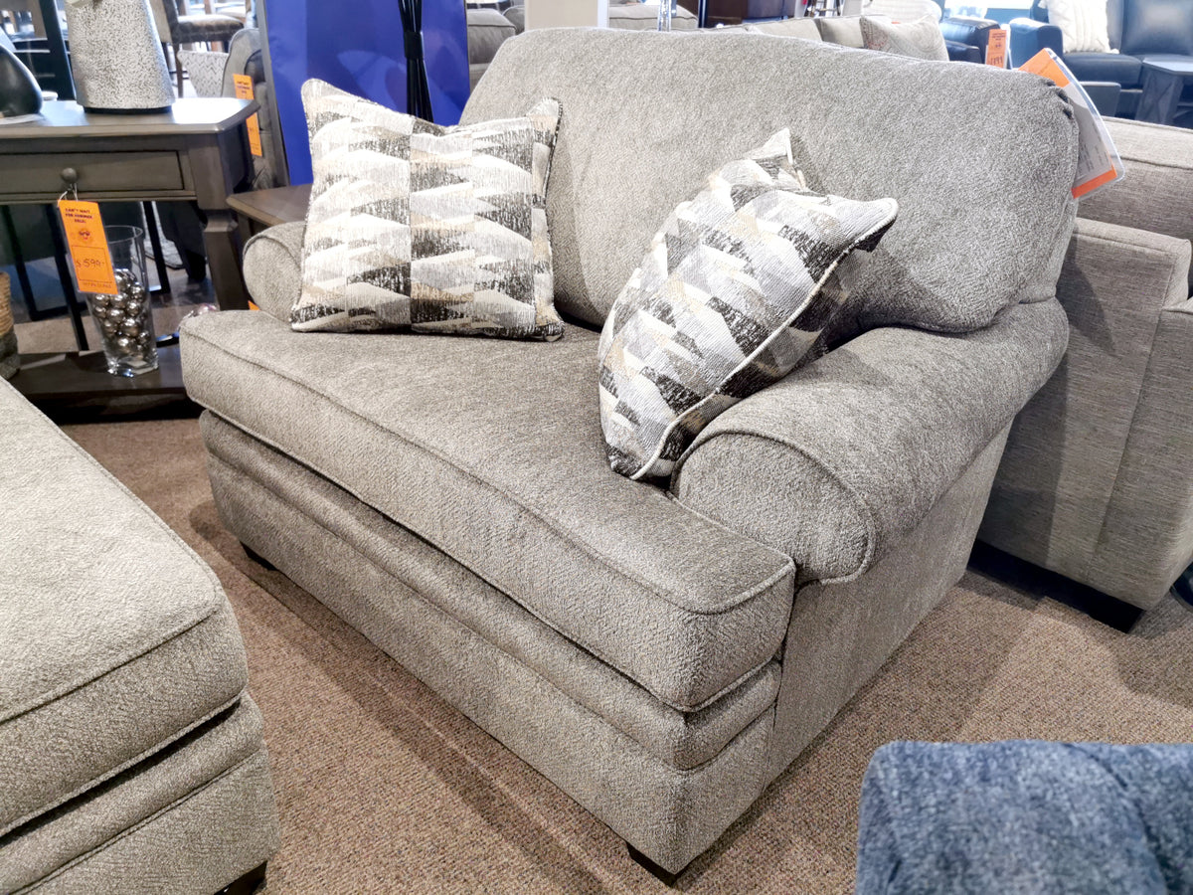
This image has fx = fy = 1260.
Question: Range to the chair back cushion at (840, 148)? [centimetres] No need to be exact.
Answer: 181

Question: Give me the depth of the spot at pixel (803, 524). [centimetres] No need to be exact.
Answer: 147

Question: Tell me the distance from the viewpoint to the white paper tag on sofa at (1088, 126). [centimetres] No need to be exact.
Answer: 176

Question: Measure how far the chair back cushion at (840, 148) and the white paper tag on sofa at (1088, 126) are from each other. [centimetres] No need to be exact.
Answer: 34

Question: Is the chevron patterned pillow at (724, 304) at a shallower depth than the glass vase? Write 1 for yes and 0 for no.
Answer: 1

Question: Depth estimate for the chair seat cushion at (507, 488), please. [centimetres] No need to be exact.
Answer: 159

